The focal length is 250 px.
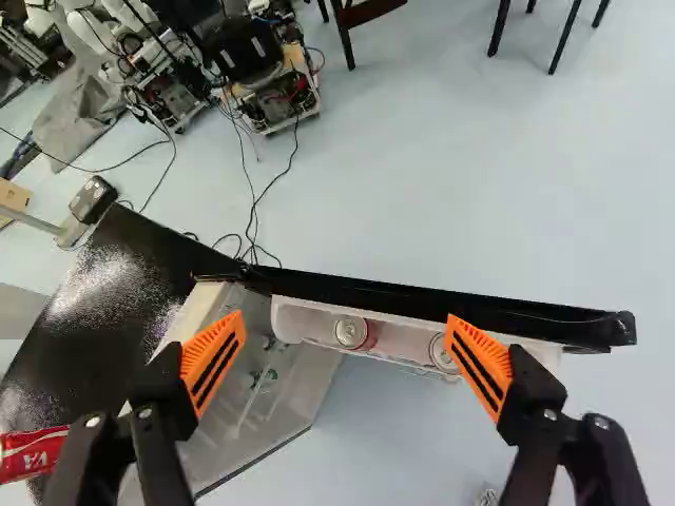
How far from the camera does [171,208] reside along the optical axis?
1.75 m

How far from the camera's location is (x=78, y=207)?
1.94 m

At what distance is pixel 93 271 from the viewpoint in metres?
0.47

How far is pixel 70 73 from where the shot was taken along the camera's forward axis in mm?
3129

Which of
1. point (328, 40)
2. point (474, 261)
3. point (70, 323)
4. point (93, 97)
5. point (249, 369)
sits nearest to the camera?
point (70, 323)

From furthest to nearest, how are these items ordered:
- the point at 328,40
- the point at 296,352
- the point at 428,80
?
the point at 328,40 > the point at 428,80 > the point at 296,352

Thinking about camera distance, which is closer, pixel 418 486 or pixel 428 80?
pixel 418 486

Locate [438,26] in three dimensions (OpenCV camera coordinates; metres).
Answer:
(0.578, -1.511, 1.589)

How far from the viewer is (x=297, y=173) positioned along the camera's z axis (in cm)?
151.7

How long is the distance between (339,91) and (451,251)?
131.0 centimetres

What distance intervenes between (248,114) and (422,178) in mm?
1149

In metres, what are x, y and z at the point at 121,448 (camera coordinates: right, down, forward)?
(-0.095, 0.078, 0.102)

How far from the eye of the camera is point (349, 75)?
1.67m

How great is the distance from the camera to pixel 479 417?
85.9cm

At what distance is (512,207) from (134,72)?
2460 millimetres

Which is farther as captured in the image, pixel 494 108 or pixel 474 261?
pixel 494 108

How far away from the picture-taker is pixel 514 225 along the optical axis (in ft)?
3.48

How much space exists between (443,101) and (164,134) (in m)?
2.17

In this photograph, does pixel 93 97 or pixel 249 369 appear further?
pixel 93 97

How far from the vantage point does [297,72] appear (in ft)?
4.47

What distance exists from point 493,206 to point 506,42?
105.9cm

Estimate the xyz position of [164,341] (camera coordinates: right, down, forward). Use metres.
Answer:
(-0.274, 0.117, 0.374)

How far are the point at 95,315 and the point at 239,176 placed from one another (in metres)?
1.41
